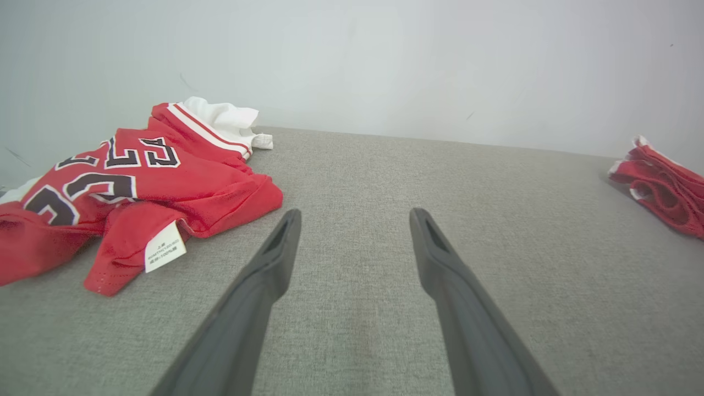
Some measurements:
[INFO] viewer distance to the surface at (x=572, y=121): 582 mm.
[INFO] sensor-to-surface at (x=123, y=364) distance: 144 mm.
[INFO] the surface at (x=198, y=264) vs the surface at (x=480, y=309) nearer: The surface at (x=480, y=309).
[INFO] depth at the surface at (x=581, y=377): 159 mm.
[INFO] the surface at (x=502, y=144) z-depth: 607 mm.
[INFO] the surface at (x=318, y=186) distance to camera: 275 mm.
[INFO] line length the surface at (x=502, y=144) to the surface at (x=572, y=121): 155 mm.
